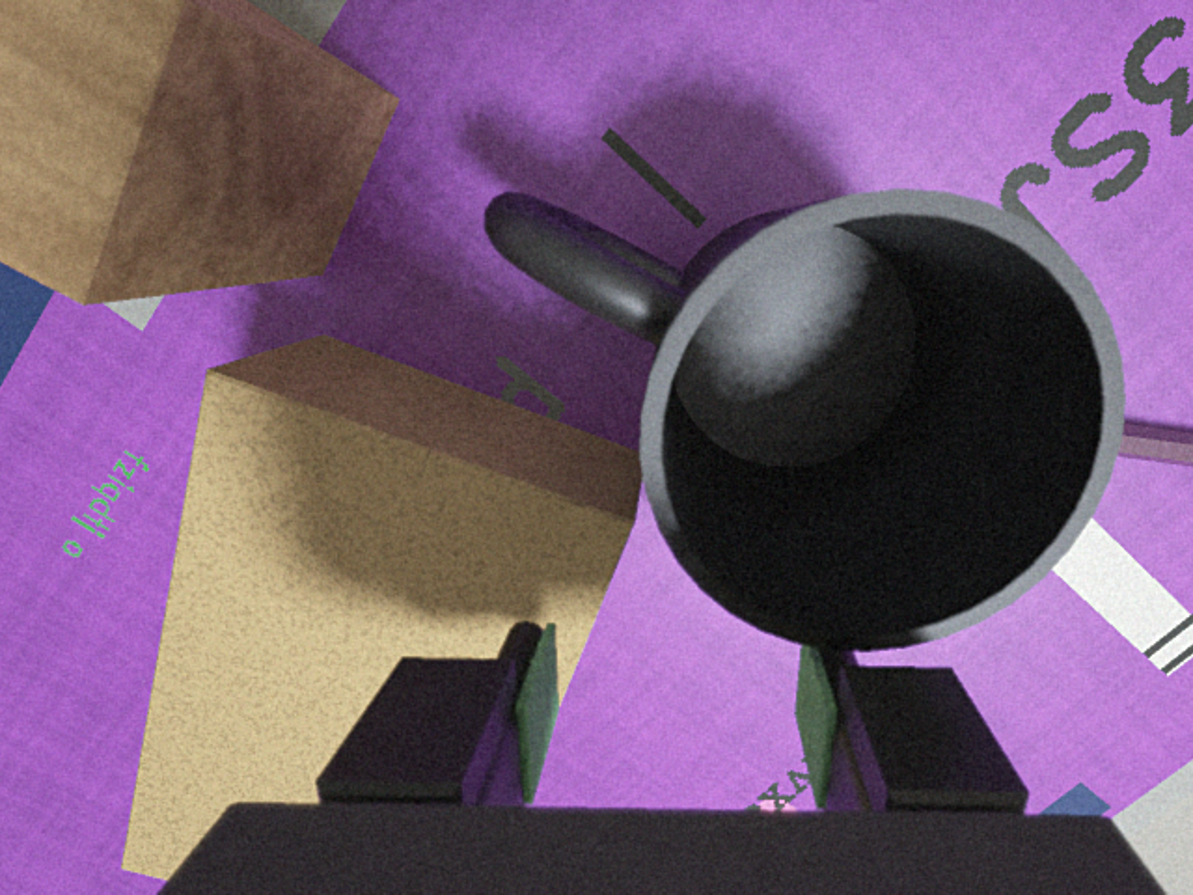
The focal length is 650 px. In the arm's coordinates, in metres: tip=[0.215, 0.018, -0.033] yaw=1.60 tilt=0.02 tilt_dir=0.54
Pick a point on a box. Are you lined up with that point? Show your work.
Box: at (353, 567)
Going straight down, the gripper lands at: (679, 522)
Gap right in the image ≈ -0.071 m
Gap up in the image ≈ 0.009 m (measured parallel to the ground, though from here the point appears below the landing spot)
Image right, in the arm's axes = (cos(yaw), sin(yaw)) = (cos(1.60), sin(1.60)) = (-0.029, 1.000)
Image up, in the arm's axes = (-sin(yaw), cos(yaw)) = (-1.000, -0.029)
Move = gap right × image right + gap up × image up = -0.071 × (-0.029, 1.000) + 0.009 × (-1.000, -0.029) = (-0.007, -0.071) m
New position = tip + move = (0.215, 0.018) + (-0.007, -0.071) = (0.208, -0.053) m
Distance to move = √((-0.007)² + (-0.071)²) = 0.071 m
Lined up (within 0.02 m)? 0.071 ≥ 0.02, so no
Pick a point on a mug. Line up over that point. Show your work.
Mug: at (856, 405)
Going straight down, the gripper lands at: (679, 522)
Gap right in the image ≈ 0.047 m
Gap up in the image ≈ 0.037 m
Image right, in the arm's axes = (cos(yaw), sin(yaw)) = (cos(1.60), sin(1.60)) = (-0.029, 1.000)
Image up, in the arm's axes = (-sin(yaw), cos(yaw)) = (-1.000, -0.029)
Move = gap right × image right + gap up × image up = 0.047 × (-0.029, 1.000) + 0.037 × (-1.000, -0.029) = (-0.038, 0.046) m
New position = tip + move = (0.215, 0.018) + (-0.038, 0.046) = (0.177, 0.064) m
Distance to move = √((-0.038)² + 0.046²) = 0.060 m
Lined up before the move (within 0.02 m)? 0.060 ≥ 0.02, so no
